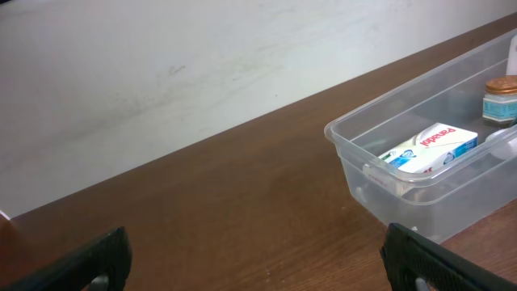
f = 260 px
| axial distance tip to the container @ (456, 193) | 11 centimeters. |
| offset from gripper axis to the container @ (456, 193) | 17 centimeters right; 6 centimeters down. |
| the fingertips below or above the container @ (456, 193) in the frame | Below. |
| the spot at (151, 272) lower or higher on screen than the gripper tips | Lower. |
